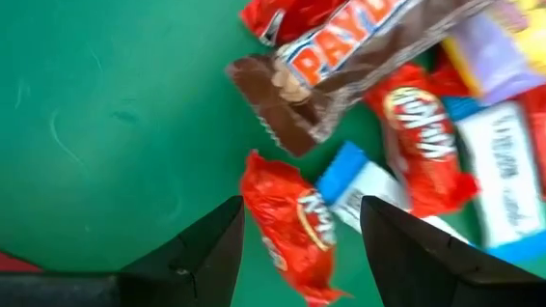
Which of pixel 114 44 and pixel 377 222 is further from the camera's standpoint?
pixel 114 44

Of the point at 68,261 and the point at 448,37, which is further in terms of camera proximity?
the point at 68,261

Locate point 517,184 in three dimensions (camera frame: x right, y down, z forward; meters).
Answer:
(0.118, 0.015, 0.154)

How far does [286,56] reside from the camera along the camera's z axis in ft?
0.37

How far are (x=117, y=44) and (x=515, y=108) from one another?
0.584ft

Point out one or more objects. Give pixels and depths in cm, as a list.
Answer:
- red-wrapped sweet (287, 219): 13.5 cm

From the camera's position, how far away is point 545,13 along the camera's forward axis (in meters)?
0.11

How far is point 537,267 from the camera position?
0.583 feet

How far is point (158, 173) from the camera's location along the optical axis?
141 mm

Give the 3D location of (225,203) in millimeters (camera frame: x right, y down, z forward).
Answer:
(-15, 15, 97)

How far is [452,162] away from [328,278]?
0.246ft

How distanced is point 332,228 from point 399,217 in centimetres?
6.0

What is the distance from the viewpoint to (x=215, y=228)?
3.01 inches

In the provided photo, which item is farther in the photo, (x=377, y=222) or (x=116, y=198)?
(x=116, y=198)

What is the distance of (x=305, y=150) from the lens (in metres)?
0.12

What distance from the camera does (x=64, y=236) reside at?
143mm

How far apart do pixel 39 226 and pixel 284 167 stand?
0.385 ft

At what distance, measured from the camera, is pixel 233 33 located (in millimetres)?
129
